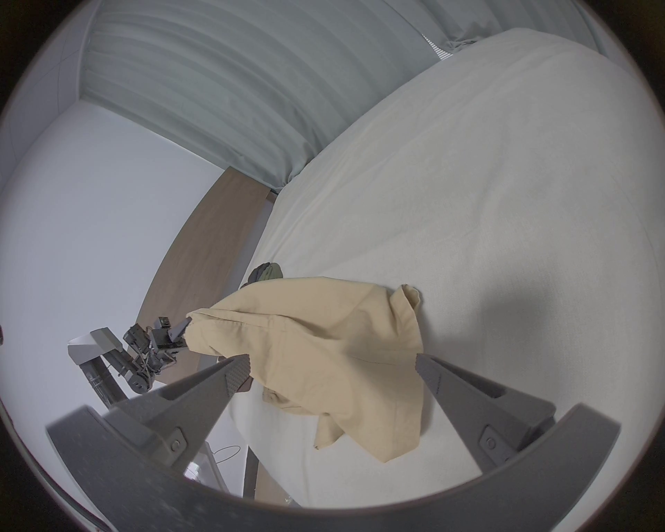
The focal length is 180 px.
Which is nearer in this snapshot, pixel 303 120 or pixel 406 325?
pixel 406 325

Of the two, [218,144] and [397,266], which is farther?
[218,144]

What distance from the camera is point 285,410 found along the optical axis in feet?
0.947

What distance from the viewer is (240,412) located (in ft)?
1.370

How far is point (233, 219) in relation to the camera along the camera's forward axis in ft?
3.676

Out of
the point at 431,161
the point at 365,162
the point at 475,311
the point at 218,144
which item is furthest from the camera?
the point at 218,144

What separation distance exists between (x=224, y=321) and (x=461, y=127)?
58.1 centimetres

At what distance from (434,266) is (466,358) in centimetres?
11.4

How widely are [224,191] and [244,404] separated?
4.228 ft

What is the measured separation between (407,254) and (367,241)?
0.095 metres

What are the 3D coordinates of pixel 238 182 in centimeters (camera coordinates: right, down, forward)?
(-71.6, -64.6, 120.7)

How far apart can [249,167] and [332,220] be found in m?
1.179

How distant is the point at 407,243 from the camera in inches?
10.02

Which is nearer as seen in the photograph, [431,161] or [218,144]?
[431,161]

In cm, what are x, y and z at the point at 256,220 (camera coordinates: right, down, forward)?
(-56.2, -34.2, 124.8)

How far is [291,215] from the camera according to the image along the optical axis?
799 millimetres

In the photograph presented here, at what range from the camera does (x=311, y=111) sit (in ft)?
2.804

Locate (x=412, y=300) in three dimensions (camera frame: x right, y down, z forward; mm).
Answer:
(97, 40, 203)

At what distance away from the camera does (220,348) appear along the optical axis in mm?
256

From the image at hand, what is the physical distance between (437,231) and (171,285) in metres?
1.168

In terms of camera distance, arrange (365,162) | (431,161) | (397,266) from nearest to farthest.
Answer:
1. (397,266)
2. (431,161)
3. (365,162)

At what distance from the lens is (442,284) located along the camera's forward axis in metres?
0.190

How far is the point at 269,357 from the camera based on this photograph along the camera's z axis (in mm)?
253
